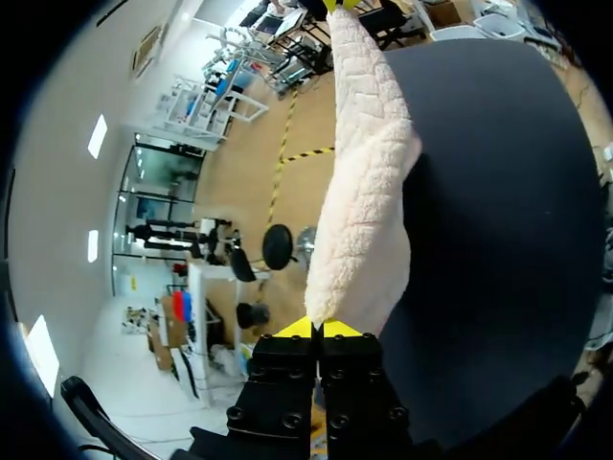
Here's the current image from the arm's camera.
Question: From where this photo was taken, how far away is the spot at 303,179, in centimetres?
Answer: 161.4 cm

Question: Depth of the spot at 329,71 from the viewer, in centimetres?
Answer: 155.0 cm

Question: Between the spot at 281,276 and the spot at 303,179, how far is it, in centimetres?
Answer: 81.2 cm

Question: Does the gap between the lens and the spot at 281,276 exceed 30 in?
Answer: yes

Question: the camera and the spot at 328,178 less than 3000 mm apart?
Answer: yes

